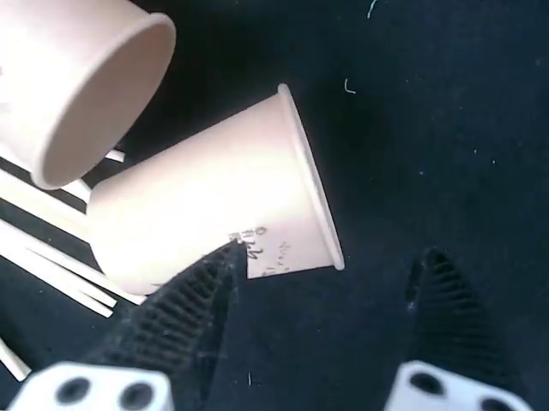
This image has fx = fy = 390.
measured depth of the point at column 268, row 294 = 217 mm.
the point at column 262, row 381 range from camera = 234 mm.
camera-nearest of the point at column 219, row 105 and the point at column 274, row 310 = The point at column 219, row 105.
